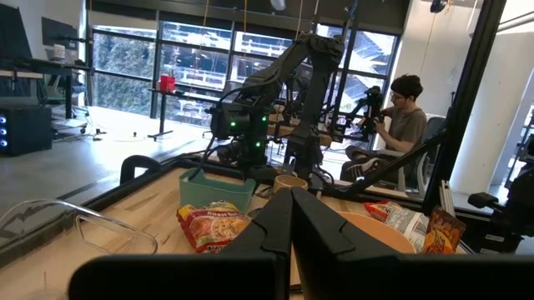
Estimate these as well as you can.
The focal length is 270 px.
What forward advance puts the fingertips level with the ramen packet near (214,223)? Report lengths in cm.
About 26.2 centimeters along the axis.
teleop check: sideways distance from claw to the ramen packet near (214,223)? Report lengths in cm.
Probably 9.7 centimeters to the left.
